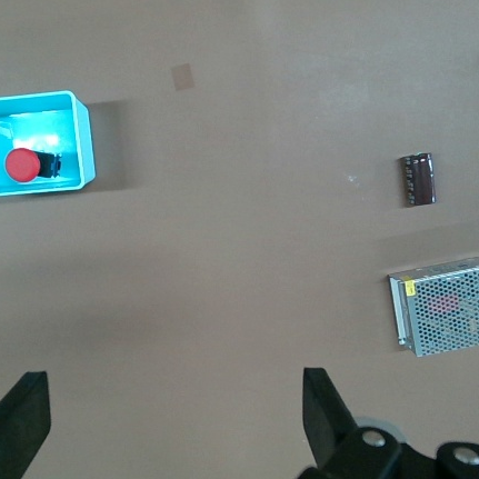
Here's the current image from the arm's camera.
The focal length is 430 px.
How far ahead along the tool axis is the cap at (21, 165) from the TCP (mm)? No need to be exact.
317 mm
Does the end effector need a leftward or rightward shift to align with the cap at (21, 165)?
left
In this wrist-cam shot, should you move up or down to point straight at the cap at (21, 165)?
up
